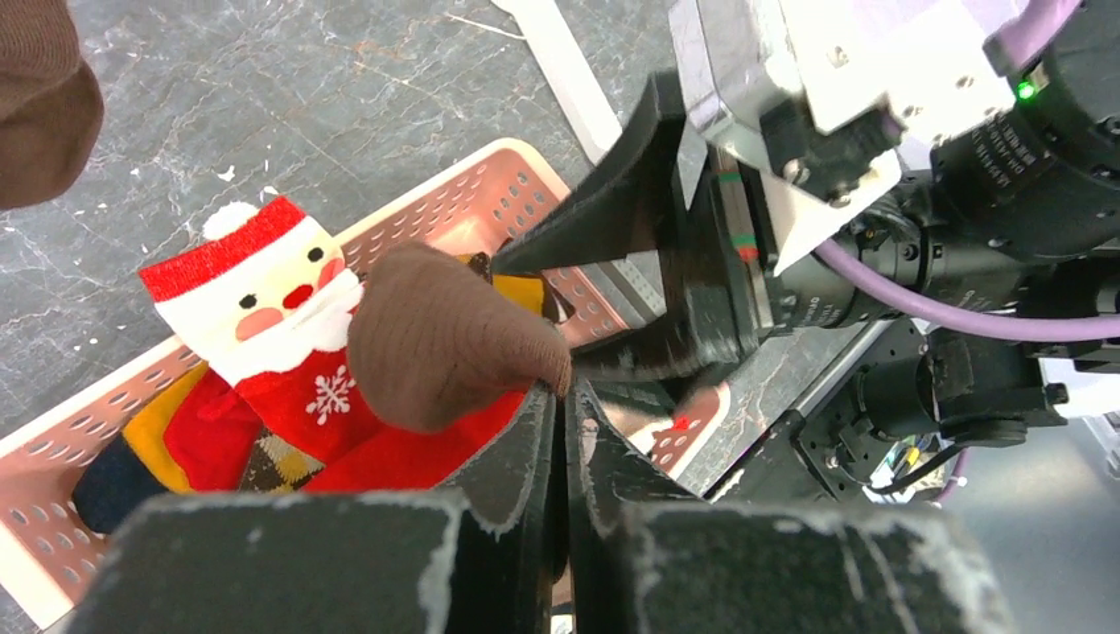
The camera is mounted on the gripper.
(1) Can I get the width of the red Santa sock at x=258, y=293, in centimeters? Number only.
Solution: 7.0
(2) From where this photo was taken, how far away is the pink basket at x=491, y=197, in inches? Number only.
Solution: 14.7
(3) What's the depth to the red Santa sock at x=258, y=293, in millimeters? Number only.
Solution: 253
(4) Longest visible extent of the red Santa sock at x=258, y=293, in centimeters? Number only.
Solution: 11.6
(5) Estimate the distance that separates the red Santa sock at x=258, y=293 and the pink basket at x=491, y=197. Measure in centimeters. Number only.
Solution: 16.4
